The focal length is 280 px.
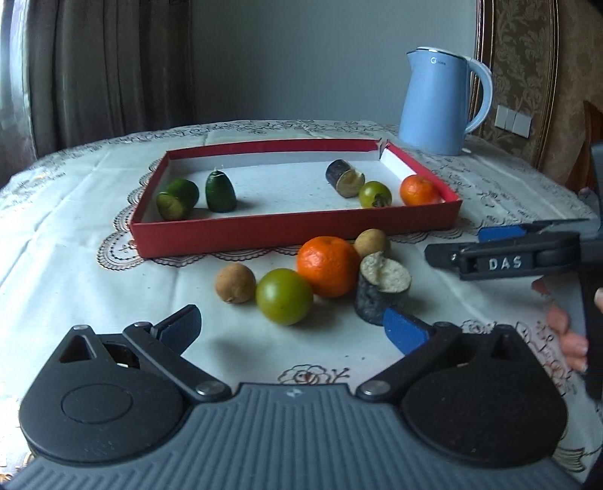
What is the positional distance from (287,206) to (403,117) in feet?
1.440

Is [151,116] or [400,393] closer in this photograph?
[400,393]

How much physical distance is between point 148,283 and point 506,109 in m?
1.222

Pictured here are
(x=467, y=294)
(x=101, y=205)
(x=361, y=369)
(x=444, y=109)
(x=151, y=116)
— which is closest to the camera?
(x=361, y=369)

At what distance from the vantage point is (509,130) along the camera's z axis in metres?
0.810

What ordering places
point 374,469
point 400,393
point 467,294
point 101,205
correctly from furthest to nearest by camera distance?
1. point 101,205
2. point 467,294
3. point 400,393
4. point 374,469

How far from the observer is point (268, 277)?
163 mm

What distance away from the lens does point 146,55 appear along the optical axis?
853 millimetres

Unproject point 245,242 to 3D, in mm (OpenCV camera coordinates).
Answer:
(-39, 2, 220)

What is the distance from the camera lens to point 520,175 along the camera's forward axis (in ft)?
1.602

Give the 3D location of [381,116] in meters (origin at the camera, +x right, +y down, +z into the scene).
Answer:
(0.372, -0.530, 1.088)

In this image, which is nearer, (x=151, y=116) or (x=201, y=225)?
(x=201, y=225)

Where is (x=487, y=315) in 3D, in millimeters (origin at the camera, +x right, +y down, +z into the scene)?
(146, 57, 171)

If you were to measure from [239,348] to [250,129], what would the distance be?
49.3 centimetres

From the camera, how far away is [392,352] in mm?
151

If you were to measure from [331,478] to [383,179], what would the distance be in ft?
1.190

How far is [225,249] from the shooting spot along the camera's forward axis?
221 millimetres

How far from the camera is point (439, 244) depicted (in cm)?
20.3

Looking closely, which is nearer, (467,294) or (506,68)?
(467,294)

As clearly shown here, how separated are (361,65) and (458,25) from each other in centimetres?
47.6

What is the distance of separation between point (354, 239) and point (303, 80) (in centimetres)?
106.1

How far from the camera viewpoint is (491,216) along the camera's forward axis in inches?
11.98

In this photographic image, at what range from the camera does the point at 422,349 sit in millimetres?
77
